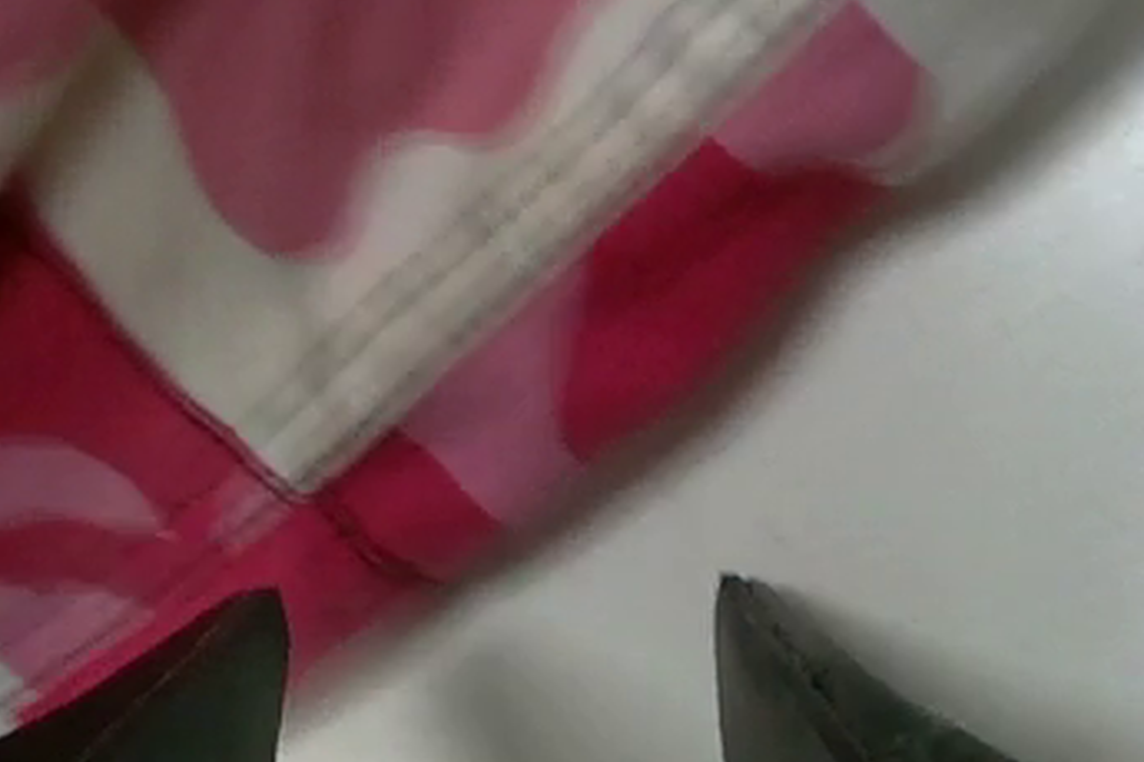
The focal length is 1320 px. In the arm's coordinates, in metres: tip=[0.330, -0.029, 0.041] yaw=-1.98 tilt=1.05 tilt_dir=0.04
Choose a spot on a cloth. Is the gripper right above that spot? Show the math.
Cloth: at (21, 270)
Spot straight below the gripper: (593, 602)
Error right in the picture: about -0.042 m
Error up in the picture: about 0.039 m
Picture right, in the arm's axes = (cos(yaw), sin(yaw)) = (cos(-1.98), sin(-1.98)) = (-0.398, -0.917)
Picture up, in the arm's axes = (-sin(yaw), cos(yaw)) = (0.917, -0.398)
Move = error right * picture right + error up * picture up = -0.042 * (-0.398, -0.917) + 0.039 * (0.917, -0.398) = (0.052, 0.023) m
Target = tip + move = (0.330, -0.029) + (0.052, 0.023) = (0.382, -0.006) m
Length of the move = sqrt(0.052^2 + 0.023^2) = 0.057 m
Lined up (within 0.02 m)? 0.057 >= 0.02, so no
